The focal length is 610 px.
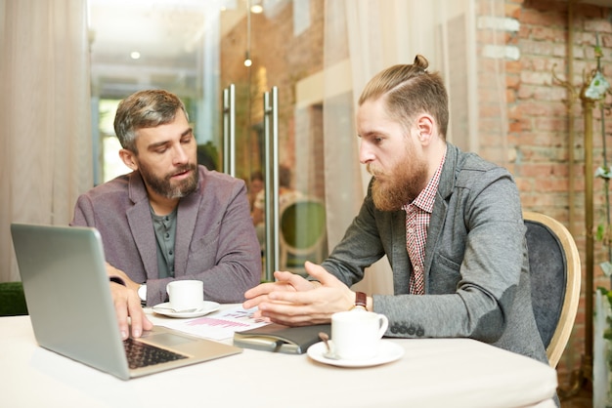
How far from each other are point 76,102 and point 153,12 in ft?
3.77

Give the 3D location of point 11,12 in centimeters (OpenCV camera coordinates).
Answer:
(-122, -80, 251)

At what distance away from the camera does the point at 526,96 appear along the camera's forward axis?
300 cm

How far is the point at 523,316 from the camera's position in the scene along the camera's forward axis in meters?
1.42

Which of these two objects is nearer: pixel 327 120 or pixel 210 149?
pixel 327 120

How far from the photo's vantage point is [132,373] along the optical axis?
0.88 meters

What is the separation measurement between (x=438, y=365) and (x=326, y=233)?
2.11 m

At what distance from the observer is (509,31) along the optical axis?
9.64 feet

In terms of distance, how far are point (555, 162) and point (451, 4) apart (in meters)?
0.96

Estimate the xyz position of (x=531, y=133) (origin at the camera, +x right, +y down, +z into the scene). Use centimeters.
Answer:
(112, -35, 302)

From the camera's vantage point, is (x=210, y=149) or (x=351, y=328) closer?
(x=351, y=328)

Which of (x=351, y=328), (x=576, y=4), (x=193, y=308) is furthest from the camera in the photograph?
(x=576, y=4)

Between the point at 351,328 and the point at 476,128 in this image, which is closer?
the point at 351,328

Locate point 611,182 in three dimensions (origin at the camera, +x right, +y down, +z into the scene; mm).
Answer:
(1594, -115, 3166)

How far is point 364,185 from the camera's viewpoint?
104 inches

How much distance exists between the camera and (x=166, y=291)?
1678 mm

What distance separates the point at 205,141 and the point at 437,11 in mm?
1482

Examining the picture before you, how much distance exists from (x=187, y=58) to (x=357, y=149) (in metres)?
1.38

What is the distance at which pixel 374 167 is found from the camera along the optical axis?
1.61 m

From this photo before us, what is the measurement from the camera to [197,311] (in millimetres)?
1396

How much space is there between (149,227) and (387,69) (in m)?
0.94

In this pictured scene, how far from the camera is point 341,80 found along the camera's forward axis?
9.23 ft

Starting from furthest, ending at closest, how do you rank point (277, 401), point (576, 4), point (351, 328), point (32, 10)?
point (576, 4) → point (32, 10) → point (351, 328) → point (277, 401)
